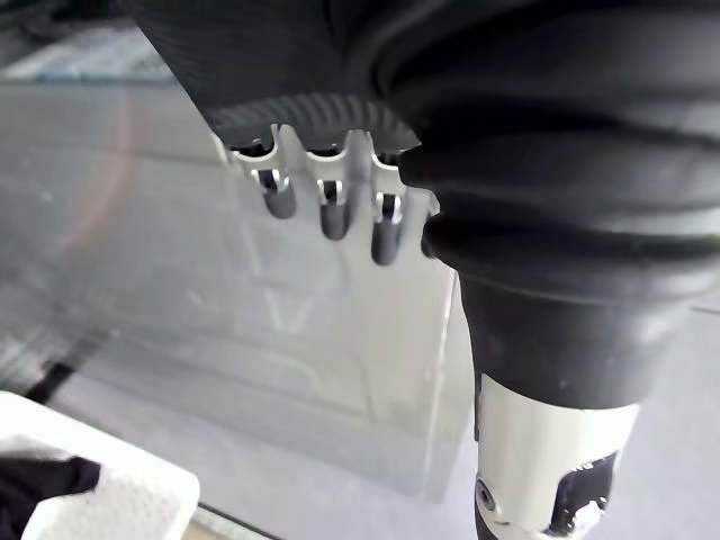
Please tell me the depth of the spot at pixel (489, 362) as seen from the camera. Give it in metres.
0.062 metres
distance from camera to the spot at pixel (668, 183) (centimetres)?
4.8 centimetres
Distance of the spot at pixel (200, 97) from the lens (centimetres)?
8.9 centimetres
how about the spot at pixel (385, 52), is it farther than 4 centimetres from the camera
yes
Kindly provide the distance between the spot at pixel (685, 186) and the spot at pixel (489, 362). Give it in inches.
1.5 inches
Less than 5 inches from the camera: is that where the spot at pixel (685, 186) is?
yes
